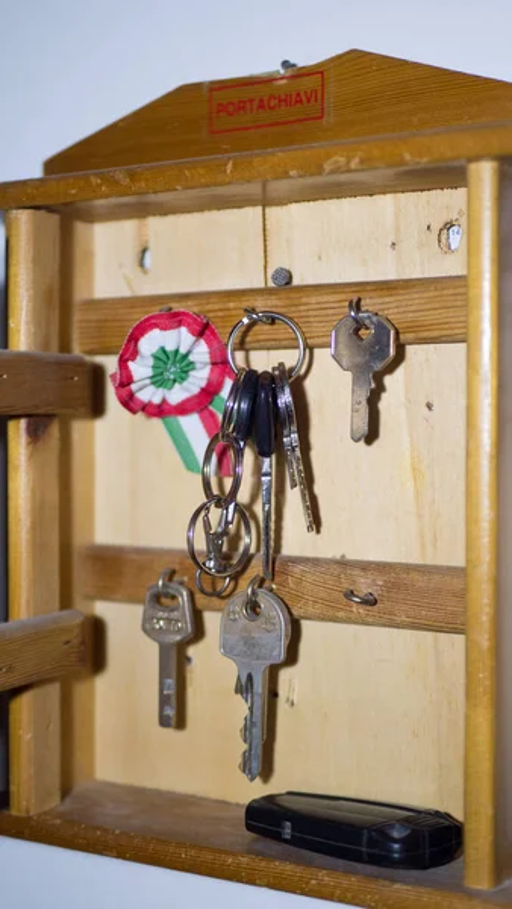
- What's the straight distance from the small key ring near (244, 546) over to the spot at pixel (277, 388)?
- 0.050 m.
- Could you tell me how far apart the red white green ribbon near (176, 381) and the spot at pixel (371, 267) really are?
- 0.072 m.
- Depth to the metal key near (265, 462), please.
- 0.587 m.
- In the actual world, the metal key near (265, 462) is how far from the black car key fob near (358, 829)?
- 0.113 m.
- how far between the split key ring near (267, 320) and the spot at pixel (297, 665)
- 0.110 m.
